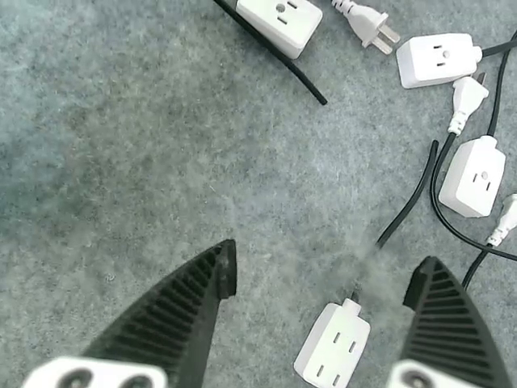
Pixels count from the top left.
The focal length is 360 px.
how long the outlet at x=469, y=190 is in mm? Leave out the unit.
58

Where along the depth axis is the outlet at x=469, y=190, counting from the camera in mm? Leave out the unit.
248

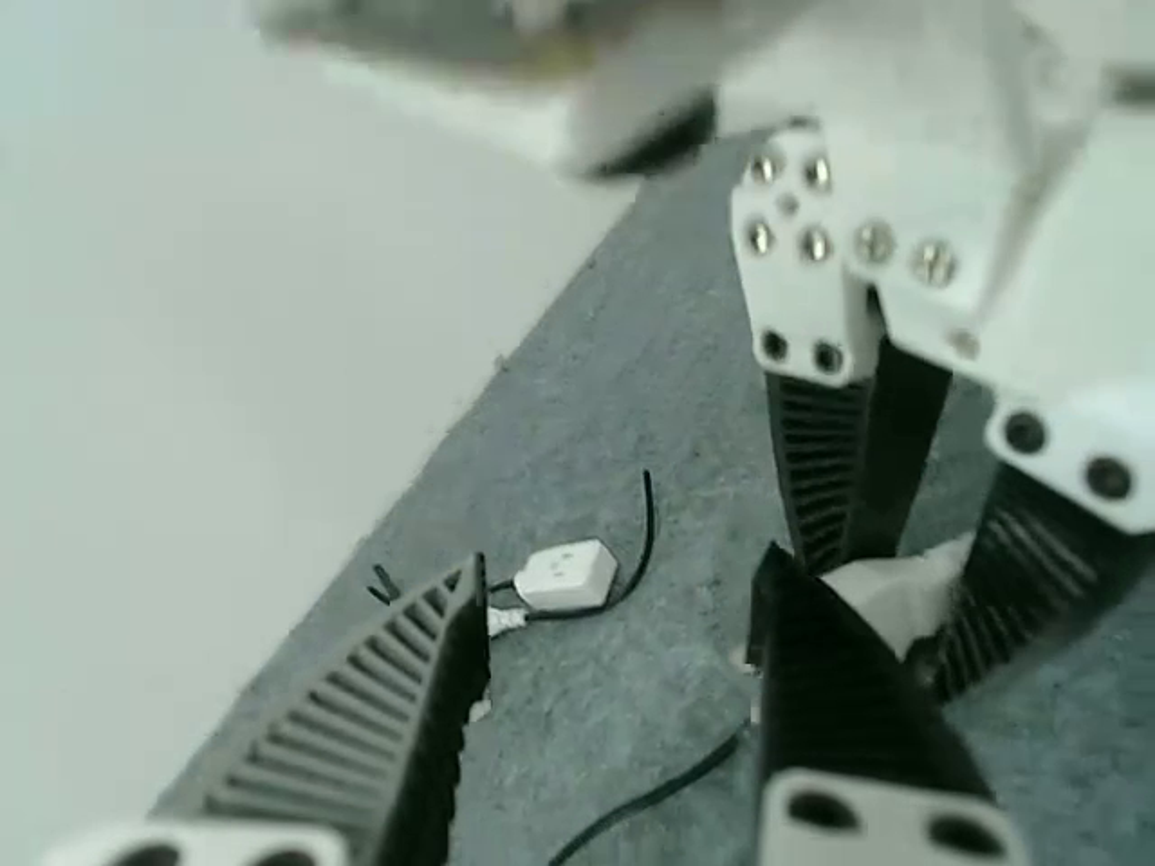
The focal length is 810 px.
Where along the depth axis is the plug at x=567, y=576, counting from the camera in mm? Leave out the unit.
420

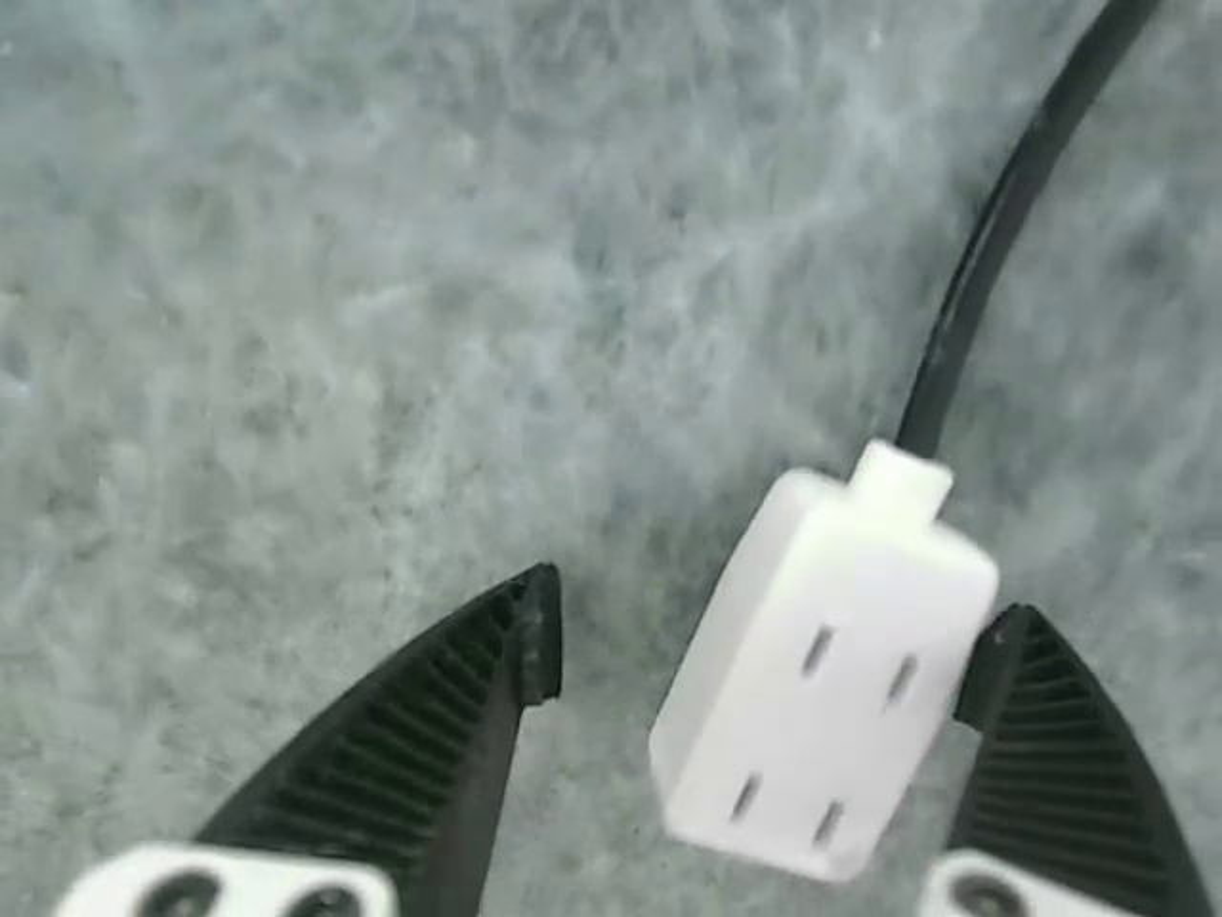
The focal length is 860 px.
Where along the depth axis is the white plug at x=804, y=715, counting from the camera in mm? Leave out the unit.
112

